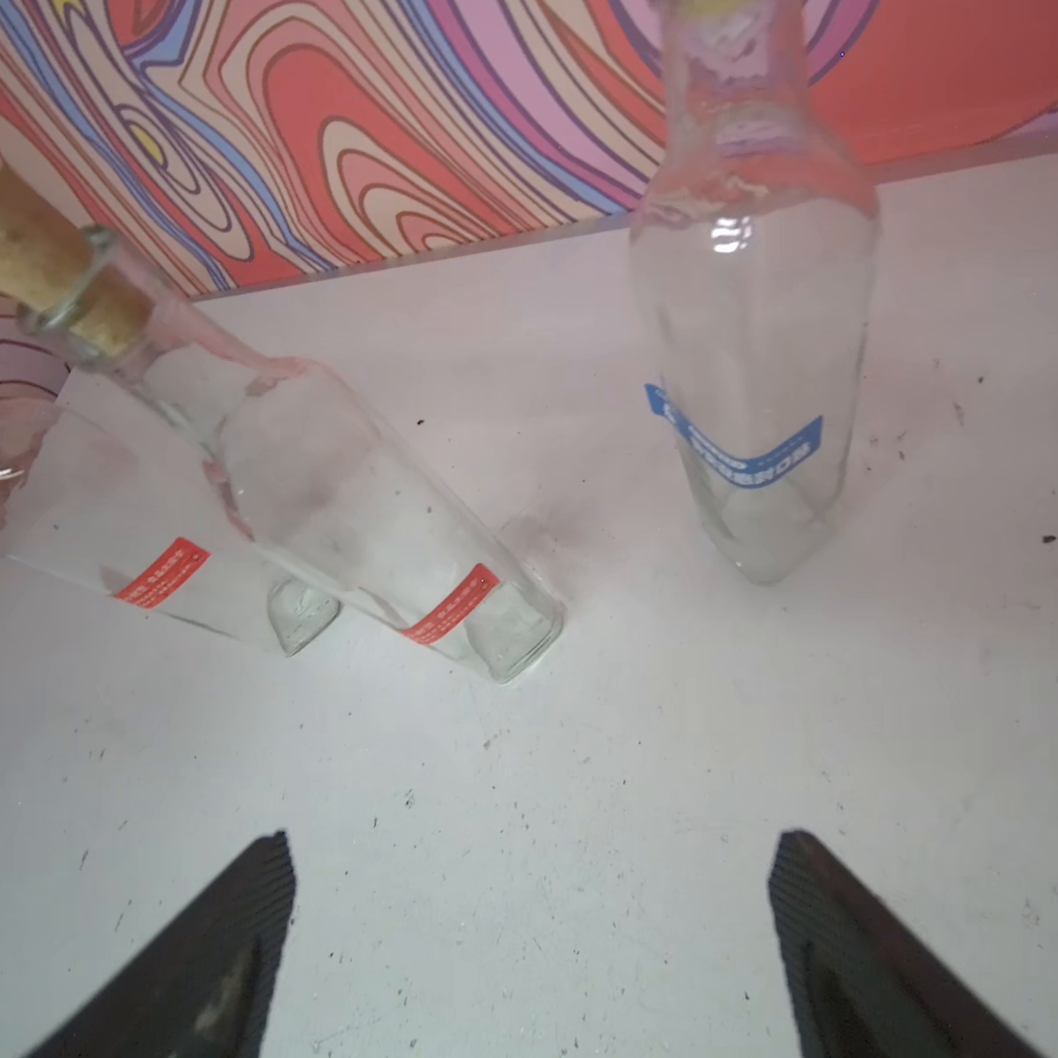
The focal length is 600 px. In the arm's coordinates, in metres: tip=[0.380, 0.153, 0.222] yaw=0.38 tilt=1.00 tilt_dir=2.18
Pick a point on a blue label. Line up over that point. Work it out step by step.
Blue label: at (780, 462)
Spot straight below the gripper: (697, 874)
Gap right in the picture ~ 0.057 m
Gap up in the picture ~ 0.117 m
Picture right, in the arm's axes = (cos(yaw), sin(yaw)) = (cos(0.38), sin(0.38)) = (0.929, 0.371)
Picture up, in the arm's axes = (-sin(yaw), cos(yaw)) = (-0.371, 0.929)
Move = gap right * picture right + gap up * picture up = 0.057 * (0.929, 0.371) + 0.117 * (-0.371, 0.929) = (0.010, 0.130) m
Target = tip + move = (0.380, 0.153) + (0.010, 0.130) = (0.390, 0.283) m
Distance to move = sqrt(0.010**2 + 0.130**2) = 0.130 m
Already lined up (within 0.02 m)? 0.130 >= 0.02, so no
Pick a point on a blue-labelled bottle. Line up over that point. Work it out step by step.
Blue-labelled bottle: at (757, 318)
Spot straight below the gripper: (697, 874)
Gap right in the picture ~ 0.051 m
Gap up in the picture ~ 0.123 m
Picture right, in the arm's axes = (cos(yaw), sin(yaw)) = (cos(0.38), sin(0.38)) = (0.929, 0.371)
Picture up, in the arm's axes = (-sin(yaw), cos(yaw)) = (-0.371, 0.929)
Move = gap right * picture right + gap up * picture up = 0.051 * (0.929, 0.371) + 0.123 * (-0.371, 0.929) = (0.002, 0.133) m
Target = tip + move = (0.380, 0.153) + (0.002, 0.133) = (0.382, 0.286) m
Distance to move = sqrt(0.002**2 + 0.133**2) = 0.133 m
Already lined up (within 0.02 m)? 0.133 >= 0.02, so no
